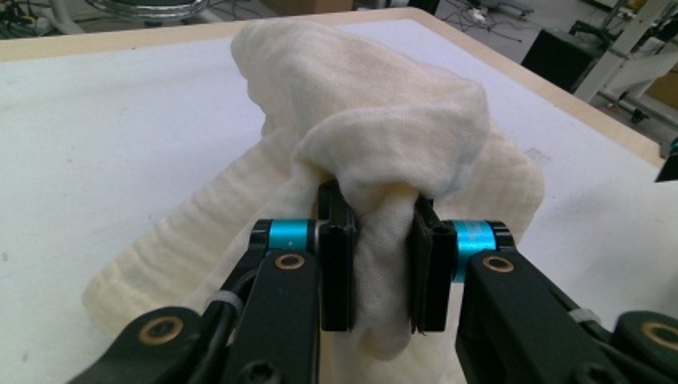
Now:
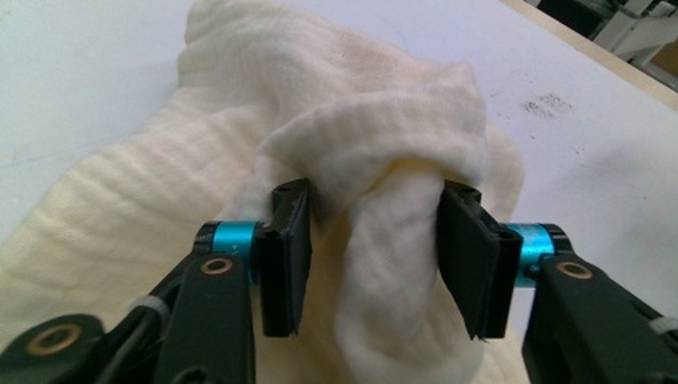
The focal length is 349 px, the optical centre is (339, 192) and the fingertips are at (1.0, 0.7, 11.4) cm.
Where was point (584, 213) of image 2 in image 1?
[557, 247]
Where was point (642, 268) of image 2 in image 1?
[604, 290]
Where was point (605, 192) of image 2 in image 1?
[575, 230]
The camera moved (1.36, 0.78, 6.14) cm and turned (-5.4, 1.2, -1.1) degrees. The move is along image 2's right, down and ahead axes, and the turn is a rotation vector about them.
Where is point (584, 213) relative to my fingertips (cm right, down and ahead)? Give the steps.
Same point in image 1: (557, 247)
Lens distortion: small
Without the rotation = (557, 247) rotated by (5.4, -1.2, 1.1) degrees = (544, 217)
Shift in x = 544 - 584 = -40 px
Pixels from centre = 544 - 339 = 205 px
Depth = (focal length × move right - pixels from centre × move ahead) / shift = (349 × 1.36 - 205 × 6.14) / (-40) = (474.64 - 1258.7) / (-40) = -784.06 / (-40) = 19.6 cm
Right of the camera = (x - centre x) × depth / focal length = (584 - 339) × 19.6 / 349 = 13.8 cm
Down from the camera = (y - centre y) × depth / focal length = (213 - 192) × 19.6 / 349 = 1.2 cm
Offset = (right, down, depth) - fingertips = (13.8, 1.2, 19.6) - (1.0, 0.7, 11.4) = (12.8, 0.5, 8.2) cm
Between the fingers? no
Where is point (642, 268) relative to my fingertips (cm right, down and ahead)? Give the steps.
Same point in image 1: (604, 290)
Lens distortion: small
Without the rotation = (604, 290) rotated by (5.4, -1.2, 1.1) degrees = (586, 259)
Shift in x = 586 - 642 = -56 px
Pixels from centre = 586 - 339 = 247 px
Depth = (focal length × move right - pixels from centre × move ahead) / shift = (349 × 1.36 - 247 × 6.14) / (-56) = (474.64 - 1516.58) / (-56) = -1041.94 / (-56) = 18.6 cm
Right of the camera ≈ 16.4 cm
Down from the camera ≈ 4.1 cm
Offset = (right, down, depth) - fingertips = (16.4, 4.1, 18.6) - (1.0, 0.7, 11.4) = (15.4, 3.4, 7.2) cm
Between the fingers? no
